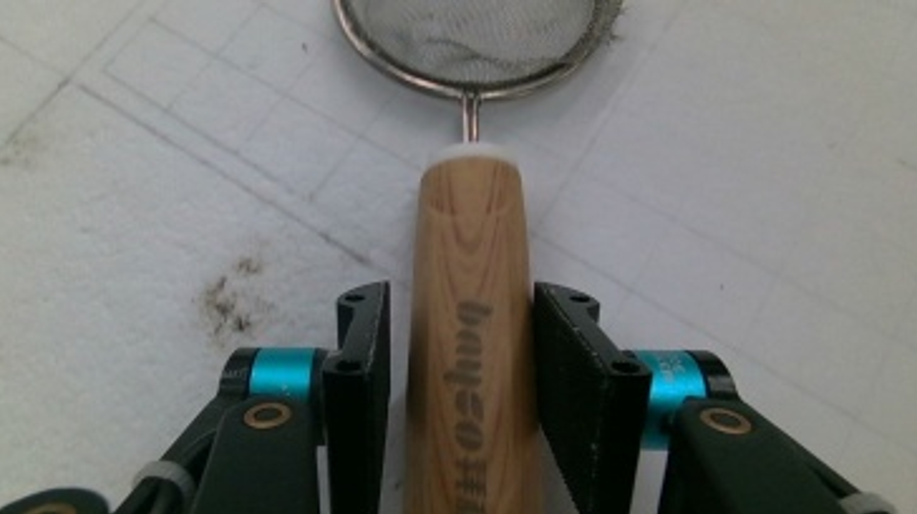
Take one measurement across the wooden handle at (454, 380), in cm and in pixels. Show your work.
Physical span ≈ 2.0 cm
Edge pixels: (409, 380), (532, 380)
Apparent span = 532 − 409 = 123 px
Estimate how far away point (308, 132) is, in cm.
13.6
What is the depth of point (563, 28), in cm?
13.9
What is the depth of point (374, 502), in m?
0.080
